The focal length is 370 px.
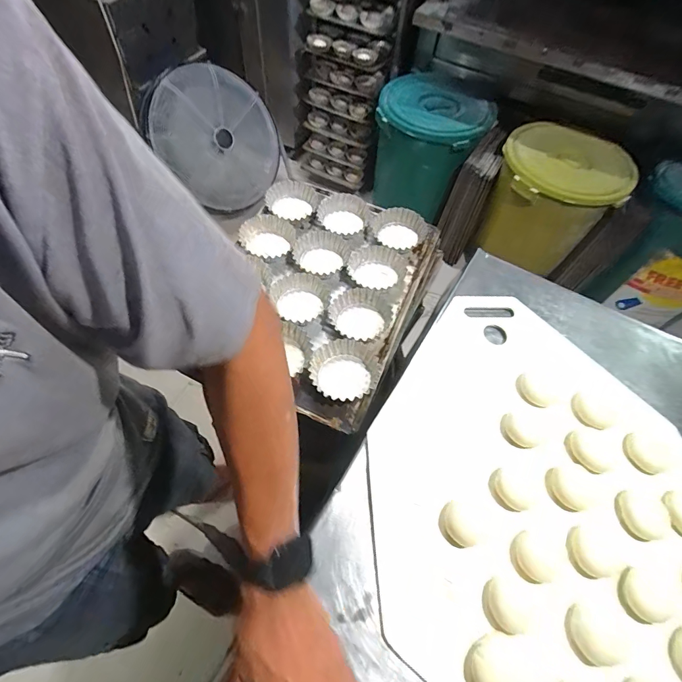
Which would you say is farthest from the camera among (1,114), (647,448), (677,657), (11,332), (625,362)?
(625,362)

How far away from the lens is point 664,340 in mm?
554

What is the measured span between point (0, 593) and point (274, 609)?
0.196m

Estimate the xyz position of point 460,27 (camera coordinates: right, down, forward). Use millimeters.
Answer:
(350, -917, 1093)

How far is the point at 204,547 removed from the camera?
1041 mm

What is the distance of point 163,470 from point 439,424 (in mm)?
432

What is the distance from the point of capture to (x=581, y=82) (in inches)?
48.36

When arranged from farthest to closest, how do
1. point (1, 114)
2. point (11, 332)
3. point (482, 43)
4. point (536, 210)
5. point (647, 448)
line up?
point (536, 210) → point (482, 43) → point (647, 448) → point (11, 332) → point (1, 114)

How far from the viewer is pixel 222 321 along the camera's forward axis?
0.833ft

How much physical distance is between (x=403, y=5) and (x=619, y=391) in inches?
50.25

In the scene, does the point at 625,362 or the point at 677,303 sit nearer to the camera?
the point at 625,362

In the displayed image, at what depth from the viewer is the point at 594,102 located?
4.405 ft

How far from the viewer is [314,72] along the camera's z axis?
1433mm

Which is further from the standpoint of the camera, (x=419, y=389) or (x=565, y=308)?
(x=565, y=308)

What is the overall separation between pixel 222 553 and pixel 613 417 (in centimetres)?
100.9

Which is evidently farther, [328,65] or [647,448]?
[328,65]

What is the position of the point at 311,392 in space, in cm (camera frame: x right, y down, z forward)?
(-4.2, 7.1, 52.2)

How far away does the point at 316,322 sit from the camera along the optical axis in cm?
59.0

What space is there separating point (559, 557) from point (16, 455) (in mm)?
474

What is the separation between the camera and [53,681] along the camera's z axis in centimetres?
91.1

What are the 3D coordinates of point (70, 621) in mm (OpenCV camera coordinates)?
(-327, 340, 451)

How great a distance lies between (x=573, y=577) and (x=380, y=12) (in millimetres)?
1623

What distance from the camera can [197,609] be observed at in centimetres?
95.4
